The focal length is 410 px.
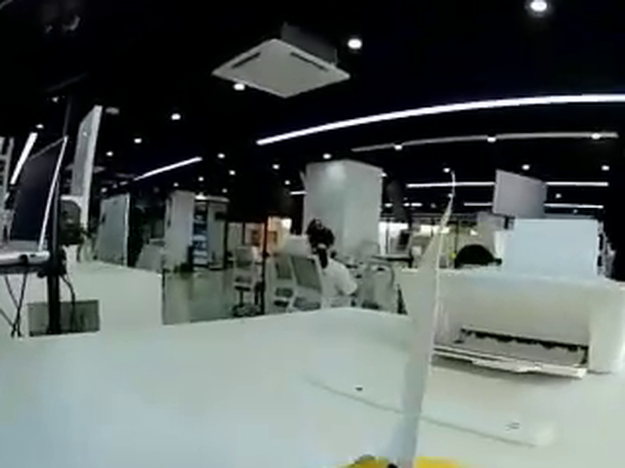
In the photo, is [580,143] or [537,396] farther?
[580,143]

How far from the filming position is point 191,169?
17.704 ft

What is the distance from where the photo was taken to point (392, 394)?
45.8 cm

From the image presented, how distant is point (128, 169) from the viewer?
5418 millimetres

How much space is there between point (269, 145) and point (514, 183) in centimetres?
336.4

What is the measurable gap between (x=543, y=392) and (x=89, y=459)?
0.51m

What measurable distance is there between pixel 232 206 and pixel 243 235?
0.40m

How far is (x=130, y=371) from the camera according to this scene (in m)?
0.51

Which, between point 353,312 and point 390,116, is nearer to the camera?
point 353,312

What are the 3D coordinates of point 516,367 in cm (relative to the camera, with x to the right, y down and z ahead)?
(28.3, 18.6, 51.0)

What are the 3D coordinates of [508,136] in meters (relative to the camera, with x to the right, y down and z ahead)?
(2.258, -1.216, 4.431)

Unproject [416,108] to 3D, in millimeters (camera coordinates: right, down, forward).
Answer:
(1045, -1340, 4140)

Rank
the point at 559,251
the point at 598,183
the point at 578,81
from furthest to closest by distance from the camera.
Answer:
the point at 598,183
the point at 578,81
the point at 559,251

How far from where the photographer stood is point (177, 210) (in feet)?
17.44

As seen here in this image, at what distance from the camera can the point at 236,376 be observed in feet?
1.71

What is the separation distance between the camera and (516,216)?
2843 millimetres

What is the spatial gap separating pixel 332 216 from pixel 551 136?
279.0 cm

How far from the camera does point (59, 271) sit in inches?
33.19

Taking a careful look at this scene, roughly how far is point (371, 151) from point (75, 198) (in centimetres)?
365.3

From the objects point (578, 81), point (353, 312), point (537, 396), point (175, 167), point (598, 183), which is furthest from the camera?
point (175, 167)

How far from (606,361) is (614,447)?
11.08 inches

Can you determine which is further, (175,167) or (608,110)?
(175,167)

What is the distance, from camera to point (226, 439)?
13.05 inches
